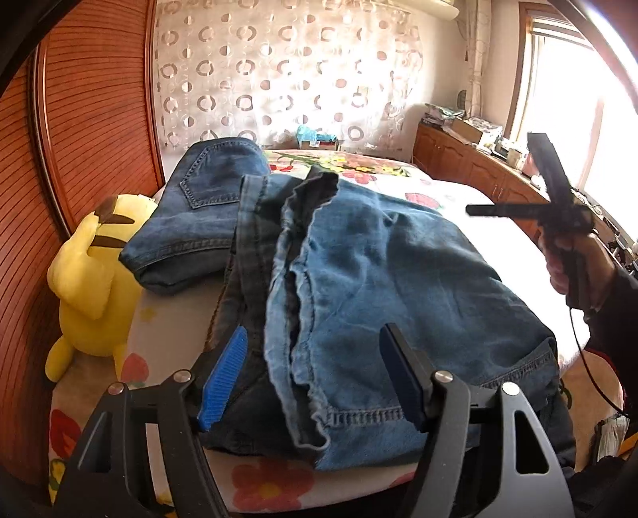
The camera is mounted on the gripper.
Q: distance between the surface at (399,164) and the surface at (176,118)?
~175.2 cm.
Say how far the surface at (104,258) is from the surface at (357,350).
~46.9 cm.
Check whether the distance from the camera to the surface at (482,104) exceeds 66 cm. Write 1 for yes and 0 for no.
1
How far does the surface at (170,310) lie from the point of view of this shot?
~20.2 cm.
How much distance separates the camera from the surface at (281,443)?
~11.4 cm.
